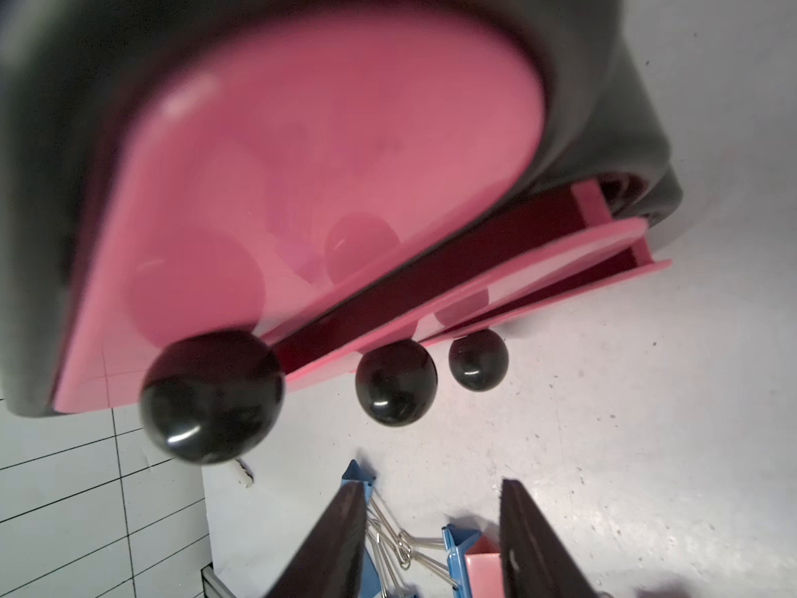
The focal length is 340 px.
Question: Seen from my wrist camera, is the small blue clip seen at column 459, row 538 above or below my line, and how far? Answer in inches.
Answer: 5.5 in down

Question: How far vertically does the black knob seen at column 395, row 371 sit from the gripper's forward line, in the gripper's own frame? Answer in inches.
Answer: 0.4 in up

Question: In the approach direction, what's the distance between the fingertips and the black knob seen at column 395, row 371? Answer in inches.
Answer: approx. 1.6 in

Question: Lateral offset direction of the black knob seen at column 395, row 371 relative to the TCP: left or right?
Answer: left

